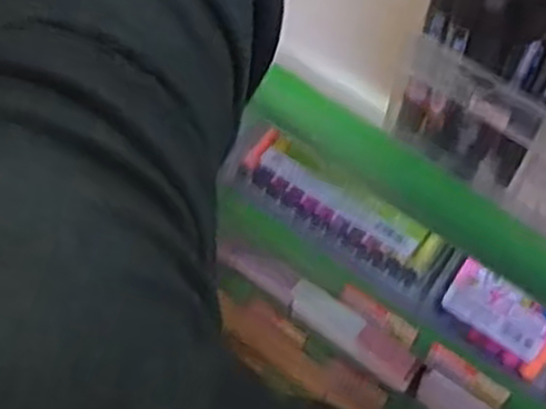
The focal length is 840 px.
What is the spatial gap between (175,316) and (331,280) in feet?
1.503

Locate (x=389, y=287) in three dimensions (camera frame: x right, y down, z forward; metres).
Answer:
(0.093, 0.066, 0.664)

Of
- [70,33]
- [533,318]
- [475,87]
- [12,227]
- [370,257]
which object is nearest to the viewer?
[12,227]

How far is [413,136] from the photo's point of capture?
18.52 inches

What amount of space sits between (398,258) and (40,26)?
1.573 feet

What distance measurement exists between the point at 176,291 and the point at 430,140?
27.0cm

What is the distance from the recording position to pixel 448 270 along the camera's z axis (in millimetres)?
640

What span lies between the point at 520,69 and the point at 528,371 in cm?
29.8

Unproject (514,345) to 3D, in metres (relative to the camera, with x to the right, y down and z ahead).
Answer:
(0.181, 0.106, 0.621)

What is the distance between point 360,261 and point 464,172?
213mm

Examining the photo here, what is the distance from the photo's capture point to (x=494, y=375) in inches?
25.05

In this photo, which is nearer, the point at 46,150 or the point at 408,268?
the point at 46,150

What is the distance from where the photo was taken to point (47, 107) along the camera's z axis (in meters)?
0.216

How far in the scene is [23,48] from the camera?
0.724 ft

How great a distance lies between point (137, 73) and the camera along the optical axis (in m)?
0.226

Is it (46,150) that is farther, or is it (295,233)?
(295,233)

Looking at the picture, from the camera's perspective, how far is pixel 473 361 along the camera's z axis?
641 millimetres

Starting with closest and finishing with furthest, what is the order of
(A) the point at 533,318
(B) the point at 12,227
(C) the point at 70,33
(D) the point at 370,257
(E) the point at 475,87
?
(B) the point at 12,227 → (C) the point at 70,33 → (E) the point at 475,87 → (A) the point at 533,318 → (D) the point at 370,257

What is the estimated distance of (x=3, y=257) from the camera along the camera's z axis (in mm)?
199

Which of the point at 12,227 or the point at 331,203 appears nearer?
the point at 12,227

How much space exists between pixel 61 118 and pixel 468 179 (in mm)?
307

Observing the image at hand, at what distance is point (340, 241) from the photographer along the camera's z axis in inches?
26.68

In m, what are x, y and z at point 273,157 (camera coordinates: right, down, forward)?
(0.000, -0.040, 0.706)
